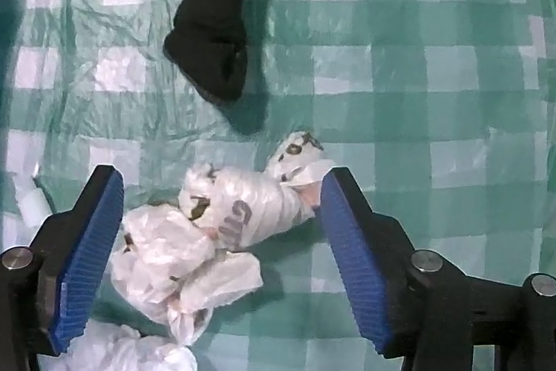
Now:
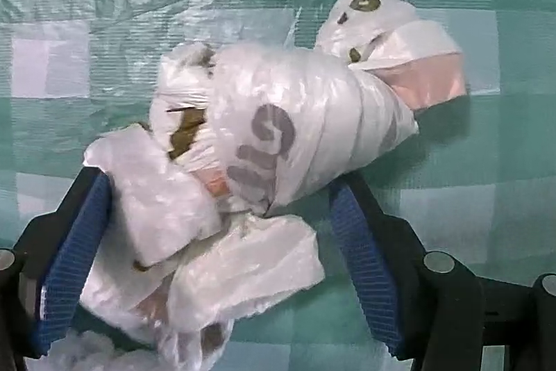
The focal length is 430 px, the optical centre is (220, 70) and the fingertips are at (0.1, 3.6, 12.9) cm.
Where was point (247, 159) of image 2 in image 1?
[228, 223]
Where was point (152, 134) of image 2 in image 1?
[180, 208]
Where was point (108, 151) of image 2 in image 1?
[146, 214]
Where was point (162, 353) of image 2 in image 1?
[170, 329]
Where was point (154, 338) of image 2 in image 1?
[166, 320]
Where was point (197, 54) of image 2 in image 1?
[206, 171]
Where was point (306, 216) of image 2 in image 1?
[254, 253]
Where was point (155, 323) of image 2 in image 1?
[169, 311]
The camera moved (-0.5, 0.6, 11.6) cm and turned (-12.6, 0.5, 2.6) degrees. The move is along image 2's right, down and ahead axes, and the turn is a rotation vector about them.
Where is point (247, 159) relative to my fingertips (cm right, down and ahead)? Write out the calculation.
In image 1: (228, 223)
Lens distortion: too large to triangulate
Depth by eye ≈ 9.4 cm
Right of the camera = (x - centre x) * depth / focal length = (247 - 220) * 9.4 / 430 = 0.6 cm
Down from the camera = (y - centre y) * depth / focal length = (159 - 70) * 9.4 / 430 = 1.9 cm
From the fingertips = (right, down, depth) - fingertips = (0.6, 1.9, 9.4) - (0.1, 3.6, 12.9) = (0.5, -1.7, -3.5) cm
Would closing now pinch that exact spot? no
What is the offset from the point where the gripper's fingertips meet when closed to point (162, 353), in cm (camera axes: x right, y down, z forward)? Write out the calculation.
In image 1: (170, 329)
Lens distortion: too large to triangulate
Depth by eye ≈ 11.9 cm
Right of the camera ≈ -1.9 cm
Down from the camera ≈ 9.3 cm
From the fingertips = (right, down, depth) - fingertips = (-1.9, 9.3, 11.9) - (0.1, 3.6, 12.9) = (-2.0, 5.7, -1.0) cm
Would closing now pinch that exact spot? no
